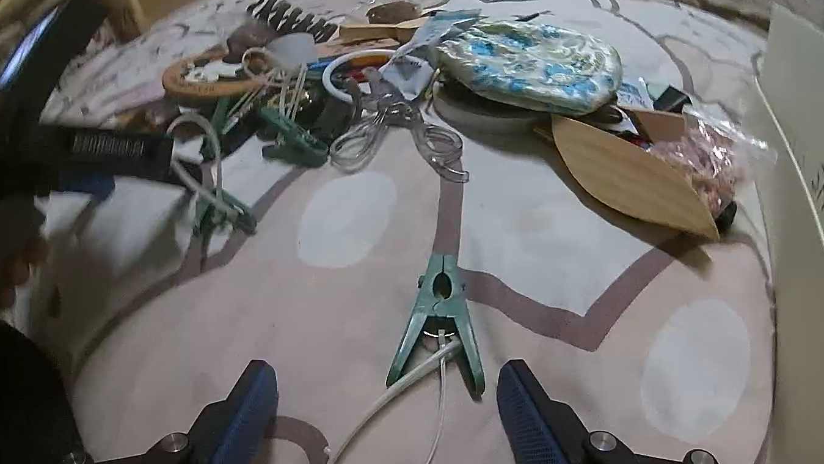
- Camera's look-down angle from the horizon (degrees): 45 degrees
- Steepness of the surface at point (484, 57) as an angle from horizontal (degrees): 7 degrees
